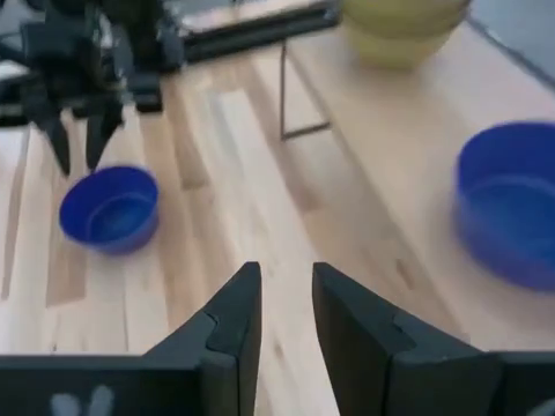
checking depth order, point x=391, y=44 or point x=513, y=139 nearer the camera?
point x=513, y=139
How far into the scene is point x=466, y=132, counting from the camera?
approx. 0.329 m
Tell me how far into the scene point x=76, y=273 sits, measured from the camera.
approx. 0.425 m
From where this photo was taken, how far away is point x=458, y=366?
approx. 0.044 m
